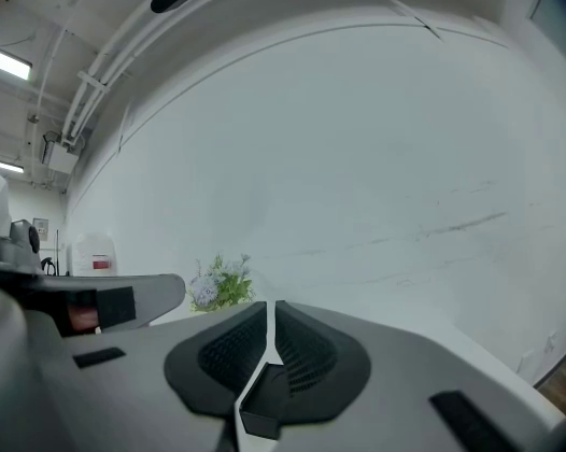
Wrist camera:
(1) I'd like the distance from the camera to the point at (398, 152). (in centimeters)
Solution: Roughly 40.8 cm.
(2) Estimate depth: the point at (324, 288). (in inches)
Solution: It's roughly 17.2 in from the lens.
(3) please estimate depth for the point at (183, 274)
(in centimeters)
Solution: 58.5 cm.
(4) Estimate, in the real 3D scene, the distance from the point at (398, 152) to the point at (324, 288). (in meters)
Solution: 0.453 m
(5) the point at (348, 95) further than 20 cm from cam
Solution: Yep
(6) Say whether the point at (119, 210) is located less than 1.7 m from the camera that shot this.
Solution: Yep
